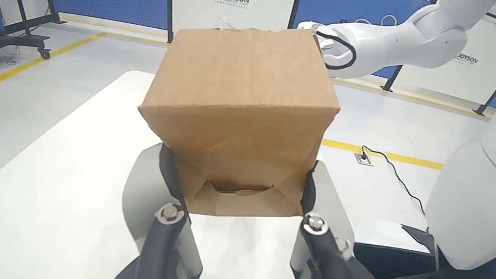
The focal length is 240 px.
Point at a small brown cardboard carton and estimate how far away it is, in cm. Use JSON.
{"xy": [244, 106], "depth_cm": 8.6}
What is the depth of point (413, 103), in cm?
284.2
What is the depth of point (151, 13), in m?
2.831
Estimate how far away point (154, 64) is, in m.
2.404
